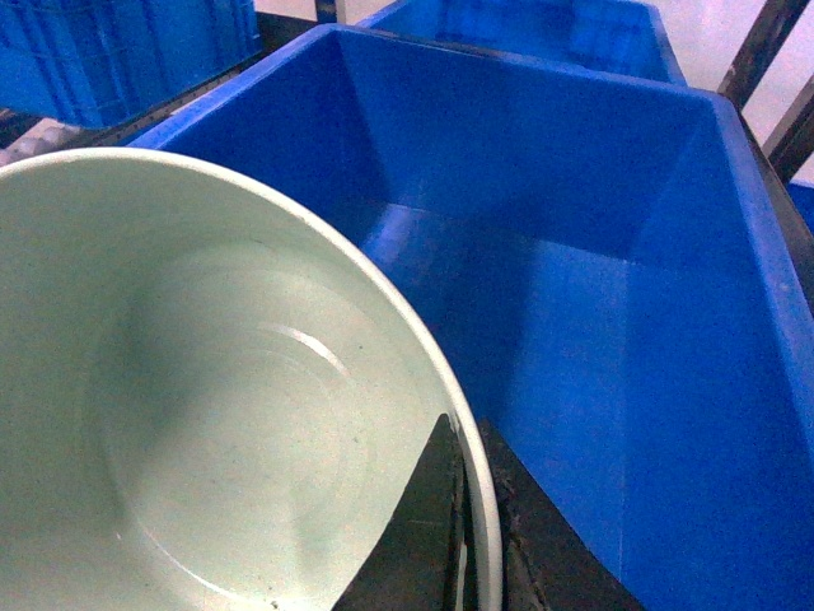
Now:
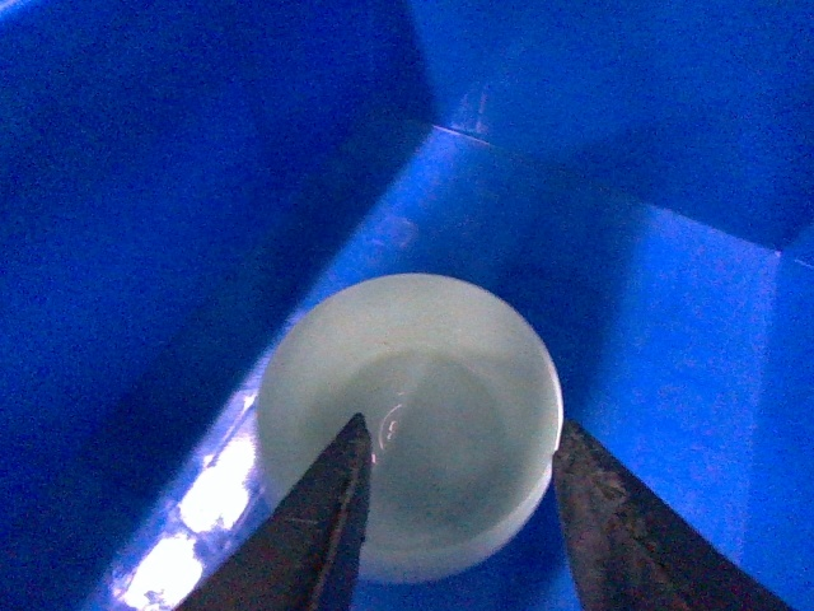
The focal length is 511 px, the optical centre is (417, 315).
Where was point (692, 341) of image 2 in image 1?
[579, 315]
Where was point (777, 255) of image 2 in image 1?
[625, 262]
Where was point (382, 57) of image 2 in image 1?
[351, 161]
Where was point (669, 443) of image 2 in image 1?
[573, 371]
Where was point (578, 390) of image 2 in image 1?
[510, 347]
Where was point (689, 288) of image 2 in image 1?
[574, 286]
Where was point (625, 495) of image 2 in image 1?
on the gripper
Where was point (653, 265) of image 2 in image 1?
[548, 275]
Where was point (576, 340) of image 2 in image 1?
[505, 320]
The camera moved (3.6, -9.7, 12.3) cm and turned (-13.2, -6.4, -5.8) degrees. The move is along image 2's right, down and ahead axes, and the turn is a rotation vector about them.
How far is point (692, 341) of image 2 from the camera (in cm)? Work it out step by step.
Same point in image 1: (579, 315)
Lens distortion: small
Without the rotation = (579, 315) rotated by (13.2, 6.4, 5.8) degrees = (655, 213)
Disparity in y = 213 - 341 = -128 px
Pixels from centre = 213 - 315 = -102 px
Depth = (focal length · move down - pixels from centre · move ahead) / disparity = (511 · (-9.7) - (-102) · 12.3) / (-128) = (-4956.7 - (-1254.6)) / (-128) = -3702.1 / (-128) = 28.9 cm
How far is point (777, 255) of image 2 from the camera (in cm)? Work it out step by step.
Same point in image 1: (625, 262)
Lens distortion: small
Without the rotation = (625, 262) rotated by (13.2, 6.4, 5.8) degrees = (719, 159)
Disparity in y = 159 - 255 = -96 px
Pixels from centre = 159 - 315 = -156 px
Depth = (focal length · move down - pixels from centre · move ahead) / disparity = (511 · (-9.7) - (-156) · 12.3) / (-96) = (-4956.7 - (-1918.8)) / (-96) = -3037.9 / (-96) = 31.6 cm
